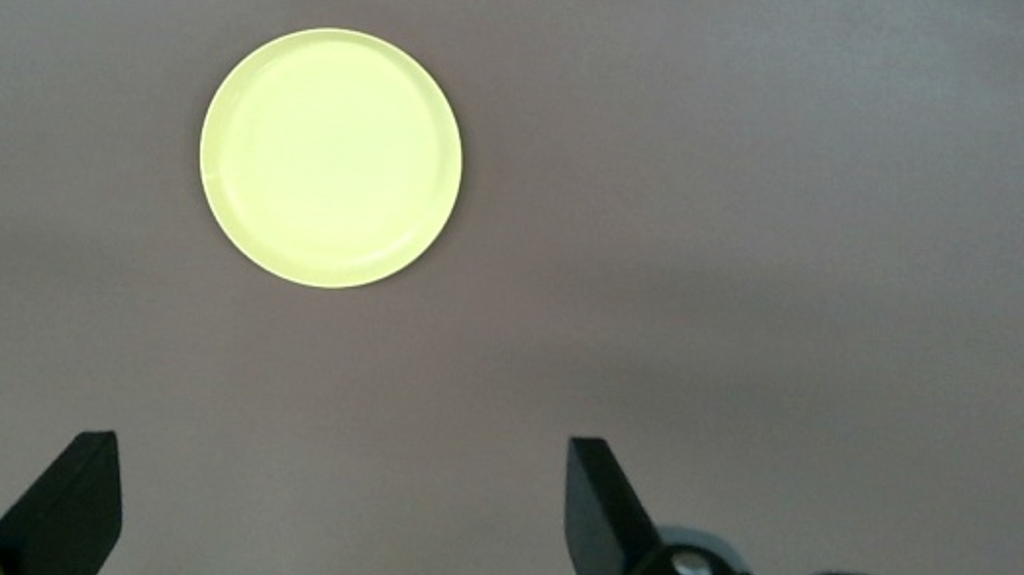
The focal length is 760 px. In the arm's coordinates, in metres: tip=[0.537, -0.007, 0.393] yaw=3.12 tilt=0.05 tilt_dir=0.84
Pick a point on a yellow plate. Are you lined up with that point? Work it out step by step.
Yellow plate: pixel (328, 138)
Spot straight below the gripper: (399, 178)
Offset right in the picture ≈ -0.051 m
Offset up in the picture ≈ 0.030 m
Picture right, in the arm's axes = (cos(yaw), sin(yaw)) = (cos(3.12), sin(3.12)) = (-1.000, 0.022)
Picture up, in the arm's axes = (-sin(yaw), cos(yaw)) = (-0.022, -1.000)
Move = offset right · picture right + offset up · picture up = -0.051 · (-1.000, 0.022) + 0.030 · (-0.022, -1.000) = (0.050, -0.031) m
Goal = tip + move = (0.537, -0.007) + (0.050, -0.031) = (0.587, -0.038) m
Length of the move = √(0.050² + (-0.031)²) = 0.059 m
Lined up (within 0.02 m)? 0.059 ≥ 0.02, so no
